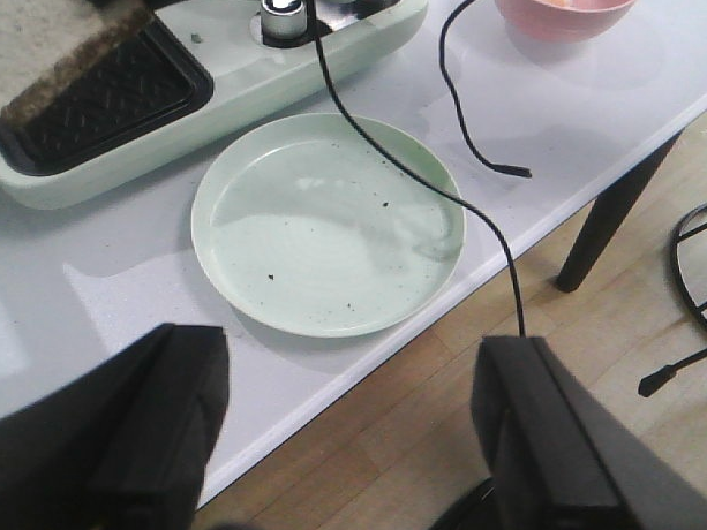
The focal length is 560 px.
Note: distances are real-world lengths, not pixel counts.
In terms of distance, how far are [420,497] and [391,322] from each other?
32.43 inches

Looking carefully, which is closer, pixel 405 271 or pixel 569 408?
pixel 569 408

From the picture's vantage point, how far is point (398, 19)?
437 mm

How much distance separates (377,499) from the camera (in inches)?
42.03

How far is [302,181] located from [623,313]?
1088 millimetres

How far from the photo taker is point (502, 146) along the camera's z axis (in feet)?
1.489

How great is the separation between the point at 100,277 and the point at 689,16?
58.9cm

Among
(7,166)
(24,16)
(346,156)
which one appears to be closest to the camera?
(24,16)

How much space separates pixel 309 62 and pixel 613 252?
1161 millimetres

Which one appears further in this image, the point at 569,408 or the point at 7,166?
the point at 7,166

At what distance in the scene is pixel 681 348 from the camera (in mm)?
1246

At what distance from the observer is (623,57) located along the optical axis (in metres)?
0.518

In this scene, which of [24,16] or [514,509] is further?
[24,16]

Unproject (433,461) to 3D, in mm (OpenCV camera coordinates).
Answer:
(152, 375, 1104)

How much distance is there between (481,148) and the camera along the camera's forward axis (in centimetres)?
45.2

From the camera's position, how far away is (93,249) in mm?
388

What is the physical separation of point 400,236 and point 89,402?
1.070ft

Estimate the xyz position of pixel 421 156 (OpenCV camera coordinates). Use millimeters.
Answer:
(51, -82, 422)

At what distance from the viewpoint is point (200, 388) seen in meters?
0.094

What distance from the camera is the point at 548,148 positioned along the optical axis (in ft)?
1.493

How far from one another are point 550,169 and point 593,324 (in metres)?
0.926

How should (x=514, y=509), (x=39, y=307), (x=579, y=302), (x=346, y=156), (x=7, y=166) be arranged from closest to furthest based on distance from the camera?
(x=514, y=509) < (x=7, y=166) < (x=39, y=307) < (x=346, y=156) < (x=579, y=302)

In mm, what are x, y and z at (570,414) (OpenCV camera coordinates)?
(33, 23, 88)
